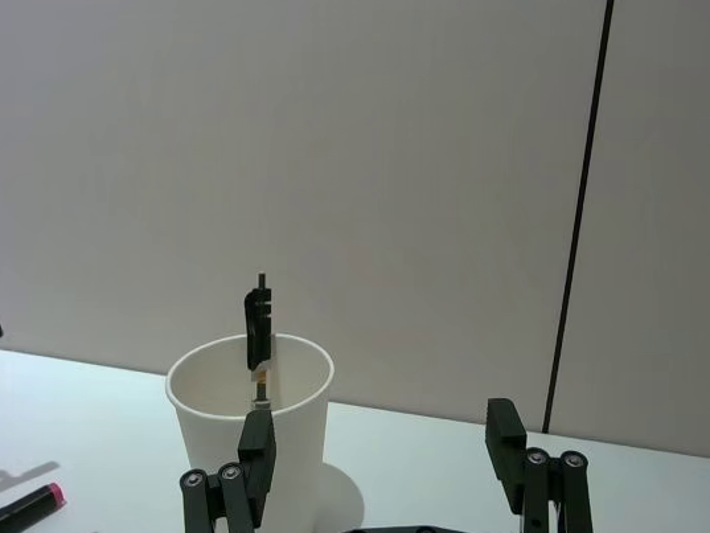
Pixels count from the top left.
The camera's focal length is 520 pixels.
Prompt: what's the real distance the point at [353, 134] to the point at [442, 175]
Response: 6.8 centimetres

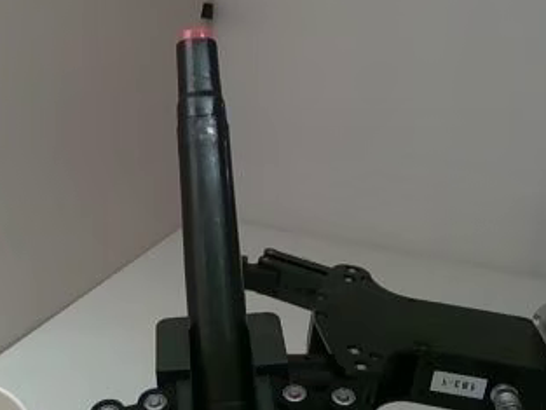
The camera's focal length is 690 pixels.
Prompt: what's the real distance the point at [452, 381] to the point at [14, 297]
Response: 36.7 centimetres

